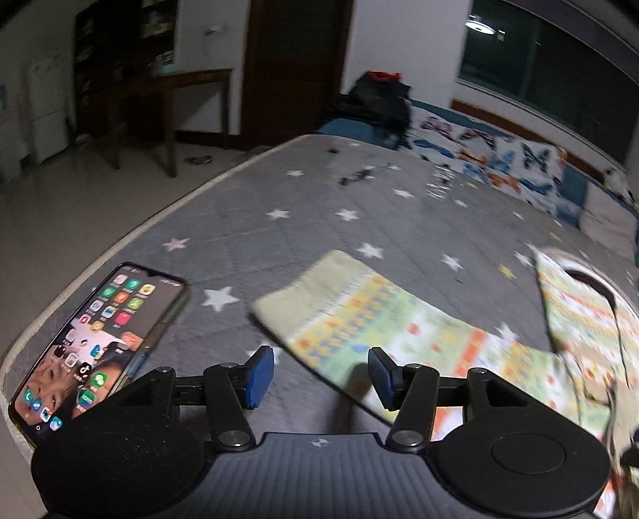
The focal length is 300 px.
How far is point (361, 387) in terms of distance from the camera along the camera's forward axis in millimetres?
167

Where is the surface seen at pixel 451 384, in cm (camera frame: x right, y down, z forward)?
(4.8, 3.7, 9.7)

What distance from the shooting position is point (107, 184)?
174.9 centimetres

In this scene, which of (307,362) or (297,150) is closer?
(307,362)

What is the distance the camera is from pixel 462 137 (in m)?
1.530

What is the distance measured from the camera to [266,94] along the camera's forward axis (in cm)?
200.6

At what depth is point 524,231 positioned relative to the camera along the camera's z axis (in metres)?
0.390

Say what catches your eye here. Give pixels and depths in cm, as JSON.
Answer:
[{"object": "phone", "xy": [96, 343], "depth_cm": 15.0}]

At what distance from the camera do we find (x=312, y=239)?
0.281 meters

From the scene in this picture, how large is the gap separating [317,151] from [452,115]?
1.595 meters

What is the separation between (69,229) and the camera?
1.309m

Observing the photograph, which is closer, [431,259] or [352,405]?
[352,405]

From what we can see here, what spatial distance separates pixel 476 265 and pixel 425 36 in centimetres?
200.8

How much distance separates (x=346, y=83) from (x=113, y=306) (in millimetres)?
2160

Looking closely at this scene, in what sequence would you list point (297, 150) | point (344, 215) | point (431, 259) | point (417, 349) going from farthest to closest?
1. point (297, 150)
2. point (344, 215)
3. point (431, 259)
4. point (417, 349)

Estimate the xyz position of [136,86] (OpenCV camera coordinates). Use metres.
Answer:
(-1.380, -1.459, 1.531)

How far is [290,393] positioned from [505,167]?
1931 mm

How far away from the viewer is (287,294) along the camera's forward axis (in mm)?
209
